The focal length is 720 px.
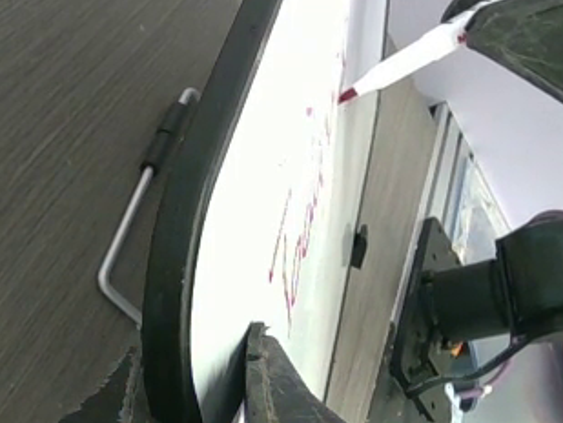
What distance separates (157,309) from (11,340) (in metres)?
0.20

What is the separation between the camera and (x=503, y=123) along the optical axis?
0.84 m

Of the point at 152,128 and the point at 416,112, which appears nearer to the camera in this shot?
the point at 152,128

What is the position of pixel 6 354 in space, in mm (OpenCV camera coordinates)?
(-107, 55, 267)

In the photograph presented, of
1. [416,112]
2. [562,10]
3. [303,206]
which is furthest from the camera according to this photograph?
[416,112]

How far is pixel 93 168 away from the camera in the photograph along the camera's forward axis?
13.31 inches

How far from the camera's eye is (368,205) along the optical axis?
1.951 feet

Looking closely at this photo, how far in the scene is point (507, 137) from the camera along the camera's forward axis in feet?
2.78

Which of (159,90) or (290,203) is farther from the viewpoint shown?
(159,90)

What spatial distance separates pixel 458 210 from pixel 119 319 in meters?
0.52

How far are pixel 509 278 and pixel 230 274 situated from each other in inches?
18.87

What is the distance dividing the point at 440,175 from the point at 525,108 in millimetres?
147

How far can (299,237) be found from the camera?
196mm

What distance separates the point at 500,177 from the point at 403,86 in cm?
20.9

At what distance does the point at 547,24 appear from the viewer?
256mm

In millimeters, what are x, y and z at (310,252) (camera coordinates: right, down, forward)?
(9, 13, 222)

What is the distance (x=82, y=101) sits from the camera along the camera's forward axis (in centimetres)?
34.6

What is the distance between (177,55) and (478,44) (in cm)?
21.8

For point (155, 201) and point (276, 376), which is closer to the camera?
point (276, 376)

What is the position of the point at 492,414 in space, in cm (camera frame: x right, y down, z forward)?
(20.1, 19.5, 69.0)

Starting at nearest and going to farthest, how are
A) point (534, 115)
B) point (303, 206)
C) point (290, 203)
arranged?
point (290, 203) → point (303, 206) → point (534, 115)

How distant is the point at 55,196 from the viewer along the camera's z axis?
0.31m

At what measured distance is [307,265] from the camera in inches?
8.48
